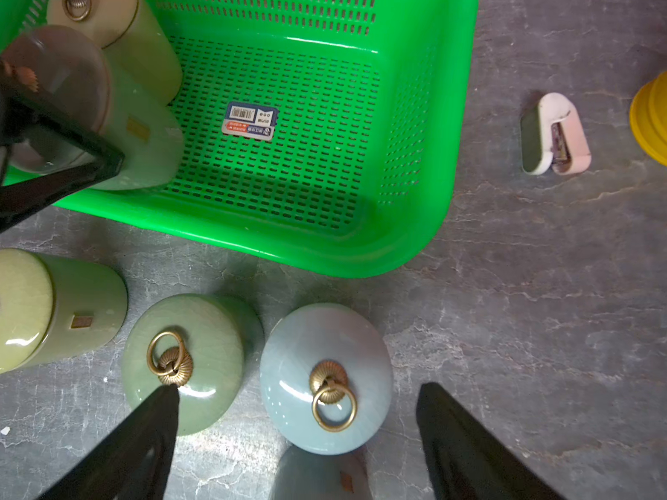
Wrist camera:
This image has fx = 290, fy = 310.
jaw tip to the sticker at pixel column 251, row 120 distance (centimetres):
27
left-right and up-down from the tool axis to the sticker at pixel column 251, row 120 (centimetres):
5 left, then 6 up
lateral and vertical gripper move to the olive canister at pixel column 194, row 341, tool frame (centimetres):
6 left, then 4 down
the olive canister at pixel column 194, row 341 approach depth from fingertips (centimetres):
7
